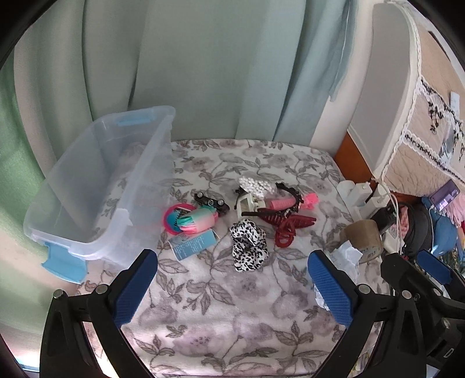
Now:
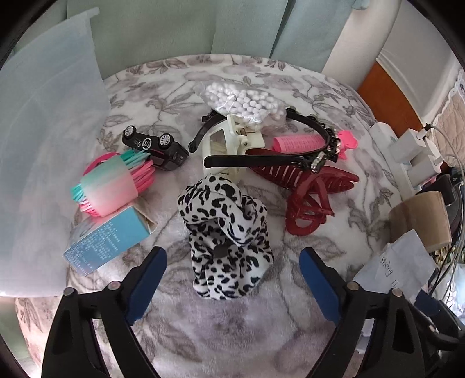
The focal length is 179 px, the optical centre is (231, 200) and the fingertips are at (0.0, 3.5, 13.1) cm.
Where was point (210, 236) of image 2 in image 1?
[243, 243]
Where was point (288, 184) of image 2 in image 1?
[277, 224]
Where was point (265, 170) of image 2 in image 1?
[266, 218]
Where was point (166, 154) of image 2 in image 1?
[221, 208]
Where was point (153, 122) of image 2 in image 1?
[206, 189]
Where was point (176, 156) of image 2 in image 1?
[225, 210]
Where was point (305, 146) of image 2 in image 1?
[285, 205]
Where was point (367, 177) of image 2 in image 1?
[326, 218]
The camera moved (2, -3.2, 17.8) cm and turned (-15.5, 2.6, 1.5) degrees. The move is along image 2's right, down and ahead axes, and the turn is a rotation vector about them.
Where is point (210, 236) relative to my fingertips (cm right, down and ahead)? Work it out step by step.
In image 1: (243, 243)
Lens distortion: small
Corrected for the turn = (243, 243) rotated by (15.5, -2.6, -1.5) degrees = (235, 194)
Parallax in y = 194 - 236 = -42 px
Pixels from centre = 194 - 200 = -6 px
Depth = (focal length * move down - pixels from centre * move ahead) / parallax = (179 * (-3.2) - (-6) * 17.8) / (-42) = (-572.8 - (-106.8)) / (-42) = -466 / (-42) = 11.1 cm
Right of the camera = (x - centre x) * depth / focal length = (210 - 231) * 11.1 / 179 = -1.3 cm
Down from the camera = (y - centre y) * depth / focal length = (236 - 200) * 11.1 / 179 = 2.2 cm
From the fingertips = (right, down, depth) - fingertips = (-1.3, 2.2, 11.1) - (0.0, 3.5, 13.1) = (-1.3, -1.3, -2.0) cm
Between the fingers? maybe
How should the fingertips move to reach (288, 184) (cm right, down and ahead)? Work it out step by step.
In image 1: (277, 224)
Lens distortion: too large to triangulate
Depth by eye ~ 14.7 cm
Right of the camera ~ 4.9 cm
Down from the camera ~ -1.4 cm
From the fingertips = (right, down, depth) - fingertips = (4.9, -1.4, 14.7) - (0.0, 3.5, 13.1) = (4.9, -4.9, 1.6) cm
Between the fingers? no
